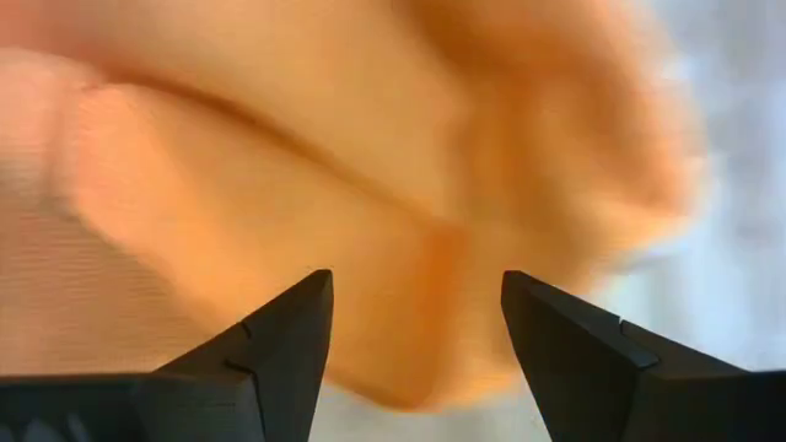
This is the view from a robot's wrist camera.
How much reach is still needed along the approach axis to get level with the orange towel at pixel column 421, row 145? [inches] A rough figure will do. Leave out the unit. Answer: 3
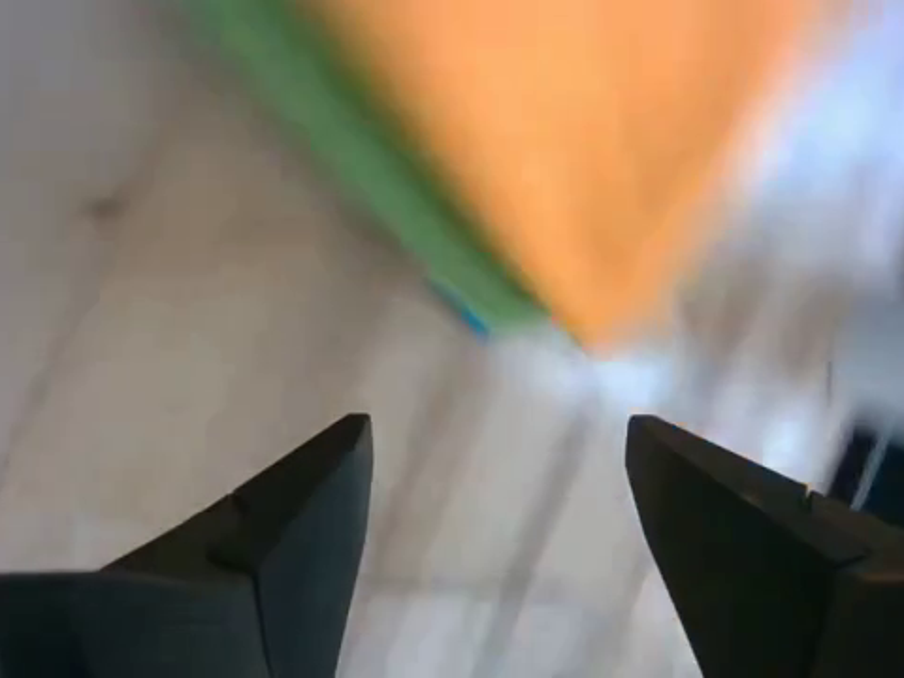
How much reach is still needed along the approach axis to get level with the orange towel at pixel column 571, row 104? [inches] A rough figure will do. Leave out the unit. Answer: 3
